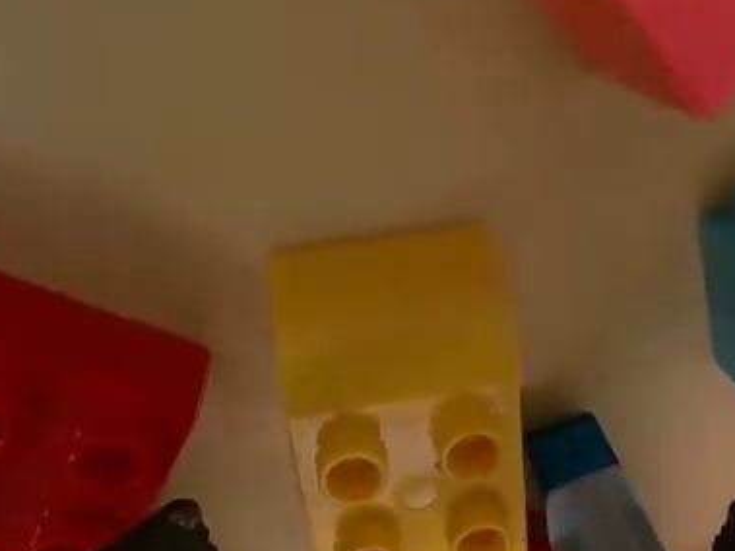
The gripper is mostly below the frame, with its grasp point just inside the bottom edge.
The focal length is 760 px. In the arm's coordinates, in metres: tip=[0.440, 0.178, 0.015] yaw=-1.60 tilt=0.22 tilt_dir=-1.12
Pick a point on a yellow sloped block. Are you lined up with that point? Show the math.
Yellow sloped block: pixel (400, 406)
Where the gripper would land: (445, 491)
Error right in the image ≈ -0.005 m
Error up in the image ≈ 0.015 m
Image right, in the arm's axes = (cos(yaw), sin(yaw)) = (cos(-1.60), sin(-1.60)) = (-0.029, -1.000)
Image up, in the arm's axes = (-sin(yaw), cos(yaw)) = (1.000, -0.029)
Move = error right · image right + error up · image up = -0.005 · (-0.029, -1.000) + 0.015 · (1.000, -0.029) = (0.015, 0.005) m
Goal = tip + move = (0.440, 0.178) + (0.015, 0.005) = (0.455, 0.183) m
Distance to move = √(0.015² + 0.005²) = 0.016 m
Lined up (within 0.02 m)? 0.016 < 0.02, so yes
